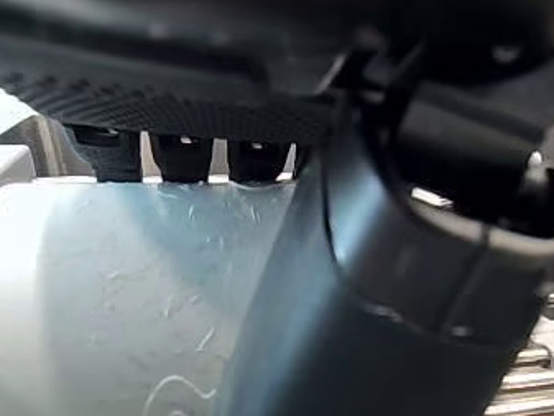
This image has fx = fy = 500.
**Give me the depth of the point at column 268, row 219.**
10.4 centimetres

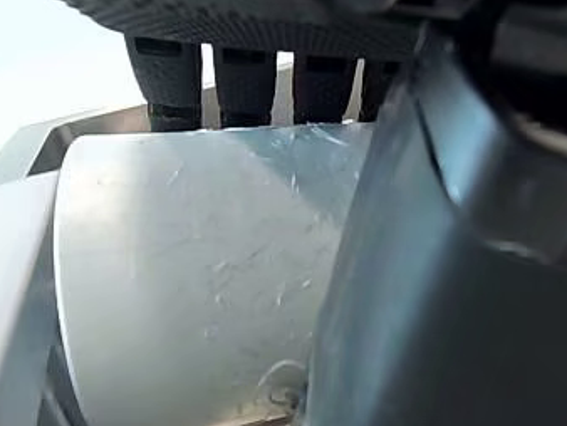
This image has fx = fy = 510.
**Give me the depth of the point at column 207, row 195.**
10.3 centimetres

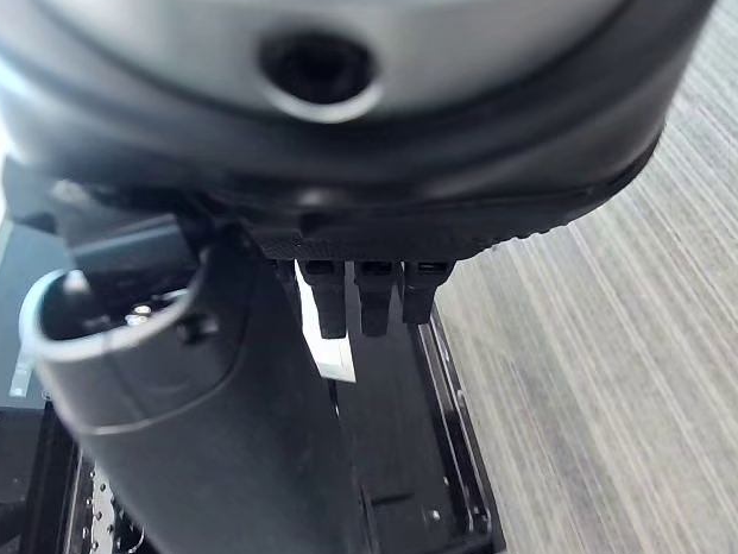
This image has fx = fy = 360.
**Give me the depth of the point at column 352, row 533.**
8.6 centimetres

